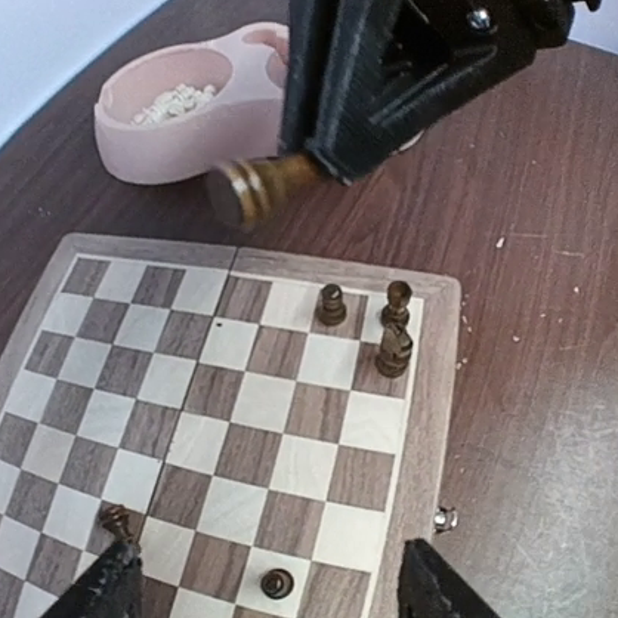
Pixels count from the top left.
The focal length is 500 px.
Distance from the fingertips to the small dark brown turned pawn at pixel (333, 308): 7.5 inches.
The approach depth from the fingertips to the board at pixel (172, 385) is about 6.8 inches.
